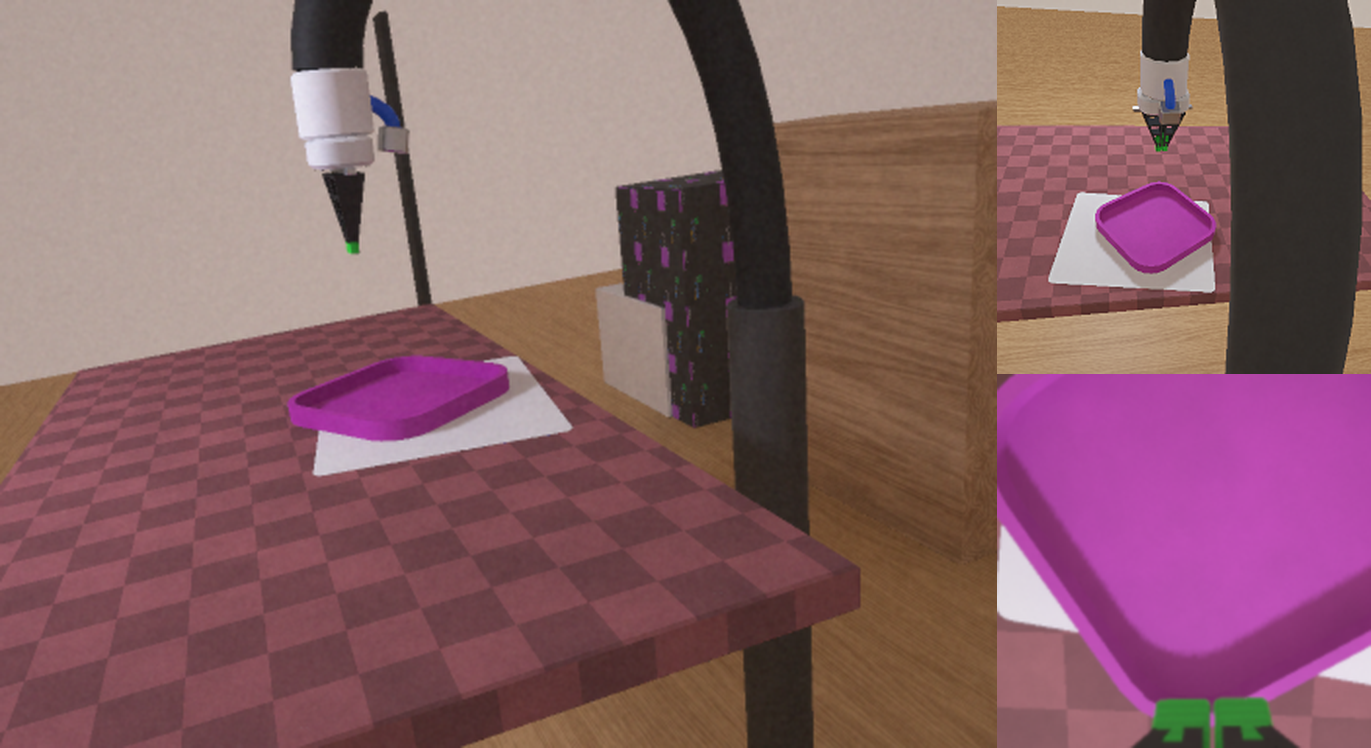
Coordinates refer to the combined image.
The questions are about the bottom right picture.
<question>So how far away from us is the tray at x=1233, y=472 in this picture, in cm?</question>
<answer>I'd say 23.8 centimeters.</answer>
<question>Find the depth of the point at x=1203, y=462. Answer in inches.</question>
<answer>Roughly 9.4 inches.</answer>
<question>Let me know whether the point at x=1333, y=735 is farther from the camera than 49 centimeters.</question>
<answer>no</answer>
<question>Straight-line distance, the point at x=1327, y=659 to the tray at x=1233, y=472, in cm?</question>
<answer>They're about 9.7 centimeters apart.</answer>
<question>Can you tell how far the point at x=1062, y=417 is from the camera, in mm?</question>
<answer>238 millimeters, roughly.</answer>
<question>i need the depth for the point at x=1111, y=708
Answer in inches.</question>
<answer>About 10.9 inches.</answer>
